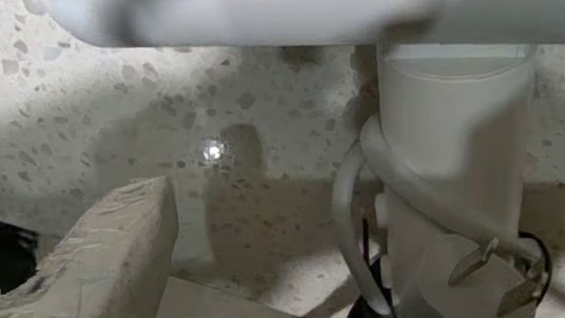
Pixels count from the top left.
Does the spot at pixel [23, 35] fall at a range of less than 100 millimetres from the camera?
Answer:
no
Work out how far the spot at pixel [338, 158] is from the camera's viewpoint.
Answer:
197 millimetres
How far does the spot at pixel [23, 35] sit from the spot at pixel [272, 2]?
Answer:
102 millimetres
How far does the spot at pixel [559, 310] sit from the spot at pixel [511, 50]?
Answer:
115 millimetres
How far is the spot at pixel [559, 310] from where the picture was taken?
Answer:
212 millimetres
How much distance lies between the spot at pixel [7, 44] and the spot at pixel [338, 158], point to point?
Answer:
94 millimetres
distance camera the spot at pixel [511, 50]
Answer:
135 millimetres
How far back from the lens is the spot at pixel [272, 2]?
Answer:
119 millimetres
